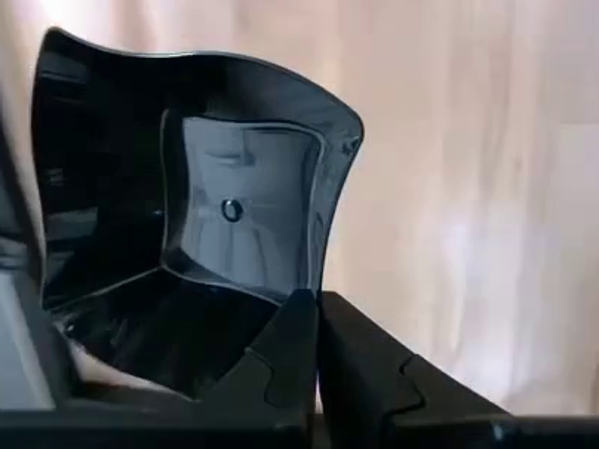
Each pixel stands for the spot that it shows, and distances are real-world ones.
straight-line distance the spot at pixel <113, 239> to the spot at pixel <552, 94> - 0.175 m
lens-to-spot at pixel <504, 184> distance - 0.214 m
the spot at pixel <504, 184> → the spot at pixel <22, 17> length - 0.242 m
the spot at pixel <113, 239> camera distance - 0.138 m
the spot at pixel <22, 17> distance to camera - 0.231 m
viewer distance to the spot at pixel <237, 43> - 0.215 m
